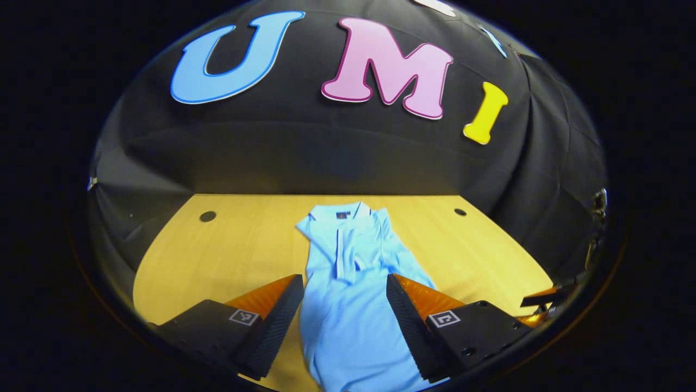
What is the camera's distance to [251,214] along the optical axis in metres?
0.399

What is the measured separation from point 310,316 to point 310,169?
391 millimetres

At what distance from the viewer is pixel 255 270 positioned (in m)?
0.253

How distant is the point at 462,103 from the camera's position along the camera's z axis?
38.4cm

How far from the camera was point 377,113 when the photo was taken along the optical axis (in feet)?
1.221

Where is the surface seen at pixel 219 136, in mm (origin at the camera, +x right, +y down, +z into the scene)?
(-320, -174, 310)

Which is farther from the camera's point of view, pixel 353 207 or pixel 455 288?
pixel 353 207

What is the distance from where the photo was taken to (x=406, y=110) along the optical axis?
0.381m

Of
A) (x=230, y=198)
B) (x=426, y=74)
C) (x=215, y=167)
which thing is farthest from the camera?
(x=230, y=198)

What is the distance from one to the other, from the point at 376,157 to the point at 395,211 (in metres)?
0.184

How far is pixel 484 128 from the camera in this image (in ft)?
1.493

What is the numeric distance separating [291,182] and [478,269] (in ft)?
1.829

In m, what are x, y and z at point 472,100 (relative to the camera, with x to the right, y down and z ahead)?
(0.402, -0.374, 0.381)

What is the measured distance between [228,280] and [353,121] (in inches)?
17.90

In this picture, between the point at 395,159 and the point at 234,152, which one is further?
the point at 395,159

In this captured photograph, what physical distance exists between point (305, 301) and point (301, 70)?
19.03 inches

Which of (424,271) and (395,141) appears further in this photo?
(395,141)

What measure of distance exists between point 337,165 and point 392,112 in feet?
0.700

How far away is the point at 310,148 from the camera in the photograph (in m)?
0.409

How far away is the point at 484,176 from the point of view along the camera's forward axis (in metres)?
0.595

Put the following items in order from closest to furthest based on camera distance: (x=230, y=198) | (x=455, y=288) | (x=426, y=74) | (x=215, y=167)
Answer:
(x=455, y=288)
(x=426, y=74)
(x=215, y=167)
(x=230, y=198)

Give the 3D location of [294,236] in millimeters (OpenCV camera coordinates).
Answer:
(-123, 87, 357)

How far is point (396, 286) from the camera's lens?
114 millimetres
